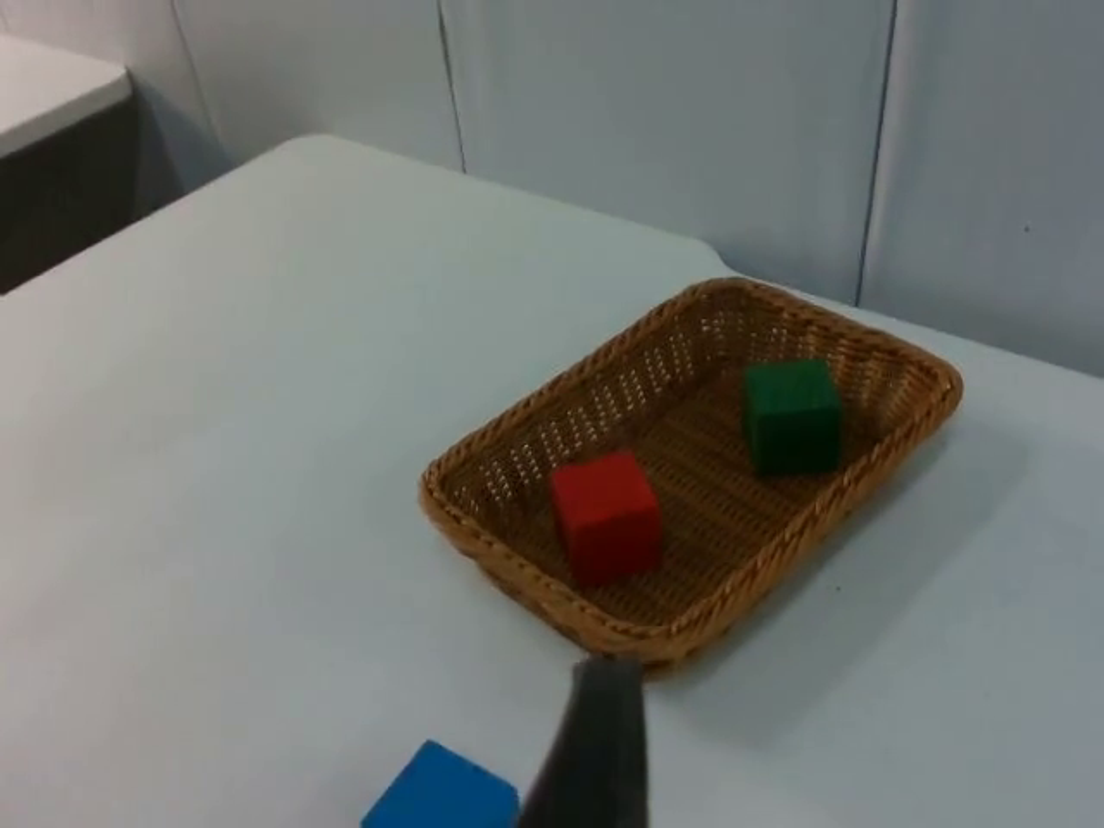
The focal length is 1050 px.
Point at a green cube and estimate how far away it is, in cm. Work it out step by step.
Location: (790, 397)
Opposite edges: (792, 363), (792, 473)
Size in pixels = 473 - 363 = 110 px
Real size ≈ 6.6 cm
Depth = focal length * real size / size in pixels = 1050 * 6.6 / 110 = 63.0 cm
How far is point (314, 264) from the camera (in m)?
0.897
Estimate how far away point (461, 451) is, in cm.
60.3
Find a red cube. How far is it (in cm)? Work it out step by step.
Location: (604, 499)
Opposite edges: (592, 462), (625, 576)
Size in pixels = sqrt((625 - 592)^2 + (576 - 462)^2) = 119 px
Real size ≈ 6.6 cm
Depth = focal length * real size / size in pixels = 1050 * 6.6 / 119 = 58.2 cm
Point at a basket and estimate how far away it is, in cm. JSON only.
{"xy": [658, 392], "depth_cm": 69.5}
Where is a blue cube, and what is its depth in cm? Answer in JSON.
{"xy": [442, 792], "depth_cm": 45.8}
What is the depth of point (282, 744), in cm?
54.2
